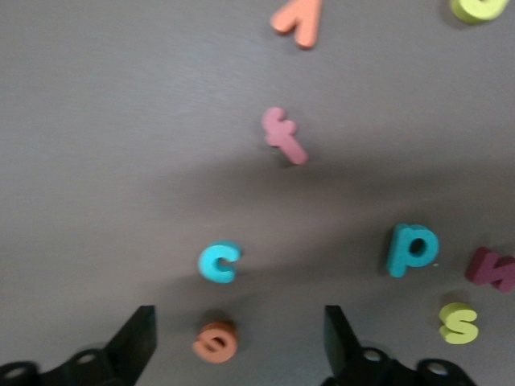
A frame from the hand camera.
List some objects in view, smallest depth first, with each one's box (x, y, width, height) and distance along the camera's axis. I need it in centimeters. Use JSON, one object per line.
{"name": "dark red letter n", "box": [465, 247, 50, 46], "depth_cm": 18.1}
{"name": "blue letter p", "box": [387, 224, 52, 53], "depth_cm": 18.5}

